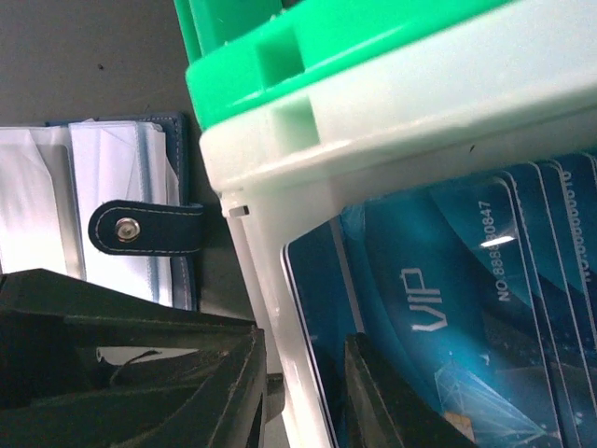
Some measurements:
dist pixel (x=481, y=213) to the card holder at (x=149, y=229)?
117 mm.
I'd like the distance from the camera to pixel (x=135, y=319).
111 mm.
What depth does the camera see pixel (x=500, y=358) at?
96 mm.
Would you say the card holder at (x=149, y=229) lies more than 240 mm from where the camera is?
Nope.
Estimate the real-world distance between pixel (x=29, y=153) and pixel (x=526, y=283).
241 mm.
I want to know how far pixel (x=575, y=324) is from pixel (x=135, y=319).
118 mm.
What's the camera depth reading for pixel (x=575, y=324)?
85 mm.
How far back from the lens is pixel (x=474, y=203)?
93 mm.
